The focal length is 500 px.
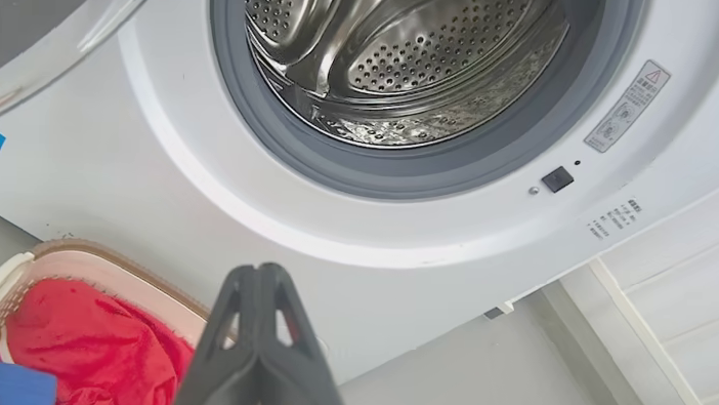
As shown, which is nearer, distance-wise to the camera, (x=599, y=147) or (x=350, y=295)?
(x=599, y=147)

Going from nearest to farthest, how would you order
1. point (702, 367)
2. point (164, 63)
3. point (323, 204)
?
1. point (164, 63)
2. point (323, 204)
3. point (702, 367)

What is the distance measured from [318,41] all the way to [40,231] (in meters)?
0.51

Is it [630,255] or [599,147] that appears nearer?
[599,147]

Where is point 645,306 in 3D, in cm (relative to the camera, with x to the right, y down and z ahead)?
(102.4, 37.8, 194.2)

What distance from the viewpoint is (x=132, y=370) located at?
463 millimetres

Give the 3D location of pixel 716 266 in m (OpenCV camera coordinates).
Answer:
(1.174, 0.215, 1.812)

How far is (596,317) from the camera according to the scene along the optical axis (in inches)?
79.63

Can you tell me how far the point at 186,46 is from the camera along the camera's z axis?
0.44 metres

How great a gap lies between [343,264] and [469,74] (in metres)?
0.42

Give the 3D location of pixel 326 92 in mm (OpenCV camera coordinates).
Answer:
(-60, -185, 875)

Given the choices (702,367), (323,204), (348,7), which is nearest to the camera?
(323,204)

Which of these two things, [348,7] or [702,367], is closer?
[348,7]

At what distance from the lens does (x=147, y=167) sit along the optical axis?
1.595ft

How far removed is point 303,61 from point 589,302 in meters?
1.65

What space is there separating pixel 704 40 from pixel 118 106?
1.609ft

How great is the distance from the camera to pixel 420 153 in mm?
541

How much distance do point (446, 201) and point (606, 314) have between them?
1.74m

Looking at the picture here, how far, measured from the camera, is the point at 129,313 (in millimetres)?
494

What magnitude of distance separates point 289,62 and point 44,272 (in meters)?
0.53

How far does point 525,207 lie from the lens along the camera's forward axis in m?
0.54

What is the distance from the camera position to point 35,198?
0.51 metres

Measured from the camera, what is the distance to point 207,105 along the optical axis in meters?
0.47
